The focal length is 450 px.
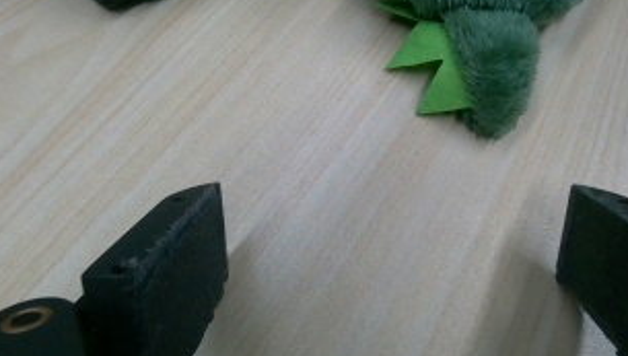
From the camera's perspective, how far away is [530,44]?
11.2 cm

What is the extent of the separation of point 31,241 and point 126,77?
5.3 centimetres

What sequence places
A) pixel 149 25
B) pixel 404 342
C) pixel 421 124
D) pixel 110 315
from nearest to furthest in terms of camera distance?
pixel 110 315
pixel 404 342
pixel 421 124
pixel 149 25

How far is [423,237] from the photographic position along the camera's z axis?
0.350 feet

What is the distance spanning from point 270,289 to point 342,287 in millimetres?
17

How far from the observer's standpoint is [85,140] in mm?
128

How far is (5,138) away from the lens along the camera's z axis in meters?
0.130

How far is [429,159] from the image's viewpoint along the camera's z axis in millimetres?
117

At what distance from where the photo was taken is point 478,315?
3.81 inches

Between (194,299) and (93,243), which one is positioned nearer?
(194,299)

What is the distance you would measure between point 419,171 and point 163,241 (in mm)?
69

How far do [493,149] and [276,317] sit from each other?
71mm

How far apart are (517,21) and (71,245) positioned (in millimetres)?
126

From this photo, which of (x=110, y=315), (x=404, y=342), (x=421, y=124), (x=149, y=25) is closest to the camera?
(x=110, y=315)

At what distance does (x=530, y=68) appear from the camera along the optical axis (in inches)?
4.42

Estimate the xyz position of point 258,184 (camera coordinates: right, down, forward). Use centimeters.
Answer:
(-1.4, 0.2, 11.7)

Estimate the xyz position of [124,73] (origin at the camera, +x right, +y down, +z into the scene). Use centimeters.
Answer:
(-5.6, -3.1, 13.9)

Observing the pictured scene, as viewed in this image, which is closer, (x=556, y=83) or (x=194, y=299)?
(x=194, y=299)

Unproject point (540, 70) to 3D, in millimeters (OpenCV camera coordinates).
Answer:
(68, -32, 129)

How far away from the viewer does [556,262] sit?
0.101 meters

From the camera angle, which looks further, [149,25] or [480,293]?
[149,25]

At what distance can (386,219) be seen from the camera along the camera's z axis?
110mm
